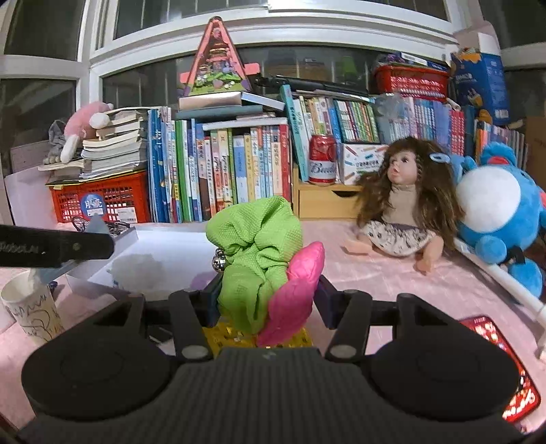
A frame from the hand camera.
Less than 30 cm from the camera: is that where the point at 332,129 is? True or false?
False
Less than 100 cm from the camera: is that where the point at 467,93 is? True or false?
True
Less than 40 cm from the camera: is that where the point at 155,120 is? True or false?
False
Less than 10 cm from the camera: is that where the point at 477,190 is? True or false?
False
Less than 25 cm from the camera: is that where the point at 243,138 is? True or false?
False
